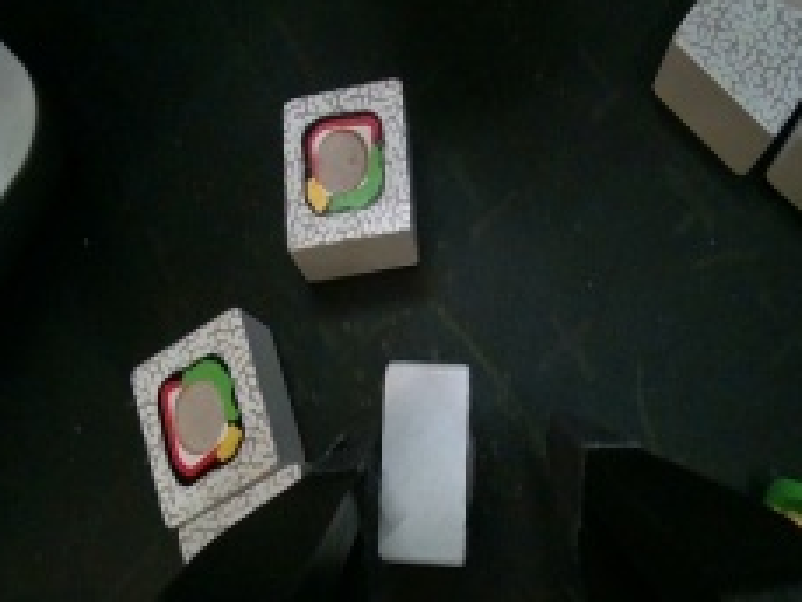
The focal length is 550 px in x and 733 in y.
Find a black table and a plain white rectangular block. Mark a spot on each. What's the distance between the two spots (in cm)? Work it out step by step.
Black table: at (583, 281), depth ≈ 17.2 cm
Plain white rectangular block: at (429, 463), depth ≈ 13.3 cm
Offset in the image plane ≈ 6.1 cm
Depth offset = 17.2 − 13.3 = 3.9 cm
Distance = √(offset in the image plane² + depth offset²) = √(6.1² + 3.9²) = 7.2 cm
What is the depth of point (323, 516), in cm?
9.6
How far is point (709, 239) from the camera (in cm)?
17.0
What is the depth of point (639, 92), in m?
0.18
